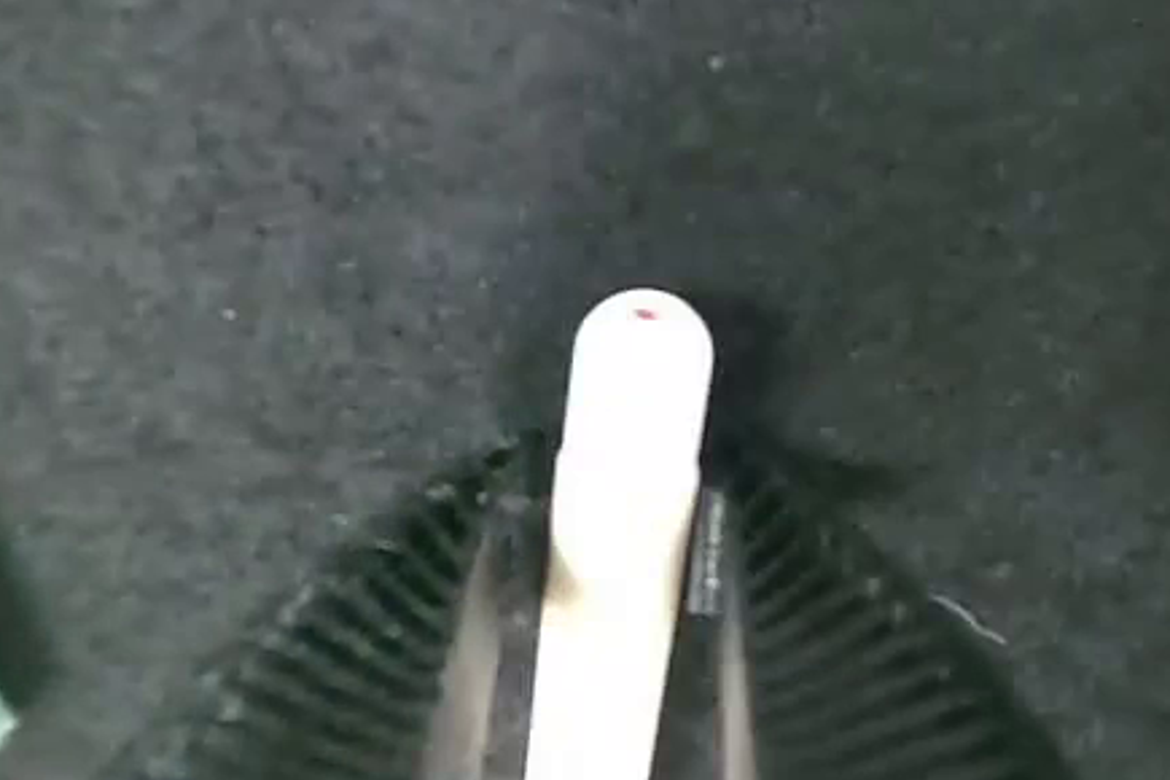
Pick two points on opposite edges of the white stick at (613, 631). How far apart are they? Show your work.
Actual span ≈ 1.4 cm
Endpoints: (542, 623), (671, 639)
Span in pixels = √((671 - 542)² + (639 - 623)²) = 130 px
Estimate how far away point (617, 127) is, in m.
0.117
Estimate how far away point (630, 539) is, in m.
0.123
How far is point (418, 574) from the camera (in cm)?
10.8
